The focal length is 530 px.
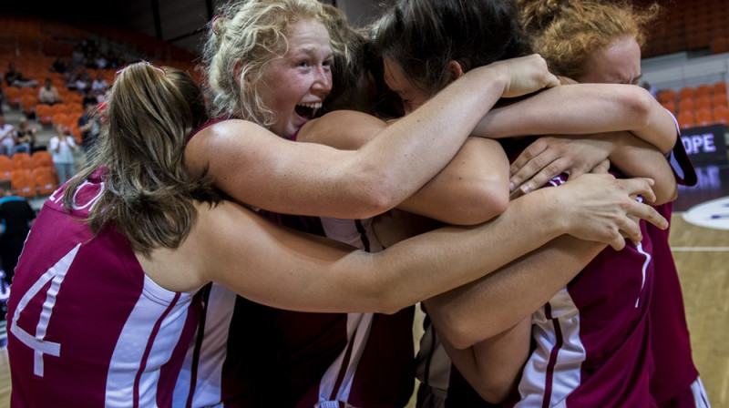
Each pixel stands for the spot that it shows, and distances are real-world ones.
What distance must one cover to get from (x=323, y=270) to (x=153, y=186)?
43 centimetres

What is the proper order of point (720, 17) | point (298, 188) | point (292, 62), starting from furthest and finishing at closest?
point (720, 17), point (292, 62), point (298, 188)

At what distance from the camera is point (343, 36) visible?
1.53 meters

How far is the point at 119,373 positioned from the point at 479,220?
88cm

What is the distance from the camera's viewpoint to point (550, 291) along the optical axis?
1.09 metres

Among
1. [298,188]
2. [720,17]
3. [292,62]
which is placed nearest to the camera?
[298,188]

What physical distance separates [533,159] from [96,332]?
1.04 meters

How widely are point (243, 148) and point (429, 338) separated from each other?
34.7 inches

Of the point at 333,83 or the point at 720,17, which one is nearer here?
the point at 333,83

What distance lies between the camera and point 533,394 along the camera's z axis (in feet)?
3.81

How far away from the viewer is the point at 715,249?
14.4ft

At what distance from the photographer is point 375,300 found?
1120 mm

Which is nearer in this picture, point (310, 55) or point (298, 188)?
point (298, 188)

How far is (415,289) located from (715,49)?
14.4 meters

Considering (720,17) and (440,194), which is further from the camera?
(720,17)

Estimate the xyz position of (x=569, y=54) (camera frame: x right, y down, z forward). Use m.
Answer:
(0.53, -0.39, 1.36)

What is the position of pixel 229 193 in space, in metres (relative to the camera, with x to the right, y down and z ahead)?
(-0.30, -0.02, 1.18)

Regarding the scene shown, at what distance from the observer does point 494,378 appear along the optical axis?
3.92ft

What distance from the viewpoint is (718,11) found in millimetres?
13281

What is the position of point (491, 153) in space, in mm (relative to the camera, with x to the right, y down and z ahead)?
(274, -109, 1131)

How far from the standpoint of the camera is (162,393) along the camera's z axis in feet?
4.29

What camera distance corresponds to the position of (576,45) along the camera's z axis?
52.7 inches

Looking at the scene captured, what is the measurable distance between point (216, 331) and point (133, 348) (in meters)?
0.25
